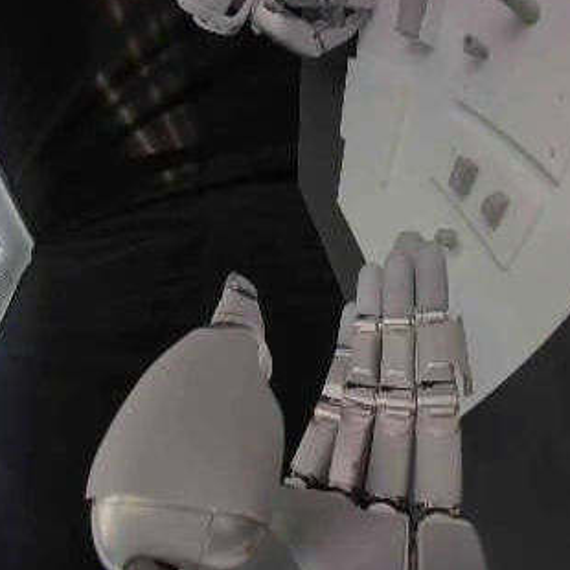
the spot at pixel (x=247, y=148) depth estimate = 140.7 centimeters
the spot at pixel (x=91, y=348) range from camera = 87.6 centimeters
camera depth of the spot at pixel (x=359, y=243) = 39.6 centimeters
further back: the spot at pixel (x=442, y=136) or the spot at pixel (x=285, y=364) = the spot at pixel (x=285, y=364)
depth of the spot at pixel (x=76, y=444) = 63.7 centimeters
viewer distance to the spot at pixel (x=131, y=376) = 80.5 centimeters
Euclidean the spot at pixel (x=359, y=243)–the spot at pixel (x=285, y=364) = 55.0 centimeters
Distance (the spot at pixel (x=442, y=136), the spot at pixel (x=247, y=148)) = 136.9 centimeters
